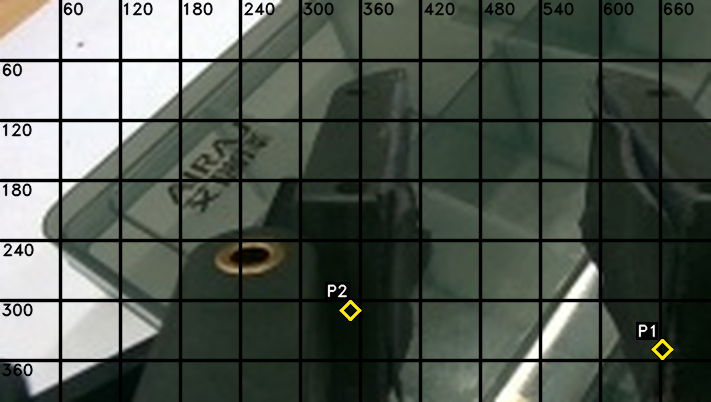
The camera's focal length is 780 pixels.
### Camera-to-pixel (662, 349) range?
8.4 cm.

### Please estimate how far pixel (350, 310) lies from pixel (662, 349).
3.5 cm.

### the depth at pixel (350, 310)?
8.5 cm.

